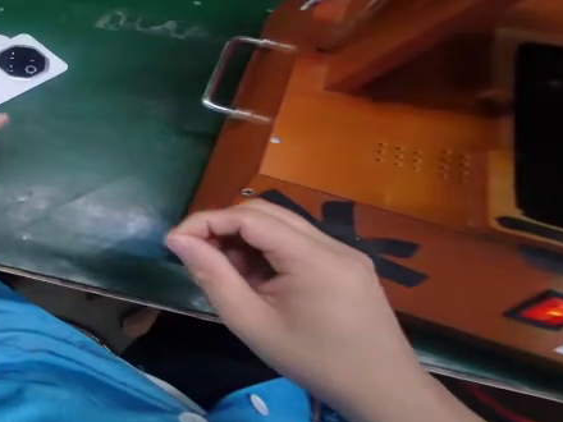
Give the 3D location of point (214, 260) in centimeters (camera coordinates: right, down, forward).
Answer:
(-2.7, 3.6, 25.3)

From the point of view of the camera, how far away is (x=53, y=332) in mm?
419

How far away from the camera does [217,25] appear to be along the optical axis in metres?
0.49

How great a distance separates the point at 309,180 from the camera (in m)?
0.33

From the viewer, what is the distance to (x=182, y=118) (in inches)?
16.90

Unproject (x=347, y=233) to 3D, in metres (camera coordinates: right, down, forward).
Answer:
(0.036, 0.017, 0.349)

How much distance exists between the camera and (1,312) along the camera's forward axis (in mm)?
416

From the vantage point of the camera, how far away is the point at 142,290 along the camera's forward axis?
363 mm

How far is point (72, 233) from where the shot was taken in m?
0.34

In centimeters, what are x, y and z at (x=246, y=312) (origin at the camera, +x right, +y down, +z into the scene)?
(-1.4, 6.5, 24.5)

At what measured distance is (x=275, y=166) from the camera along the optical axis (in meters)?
0.32

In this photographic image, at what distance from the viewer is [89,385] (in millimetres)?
376
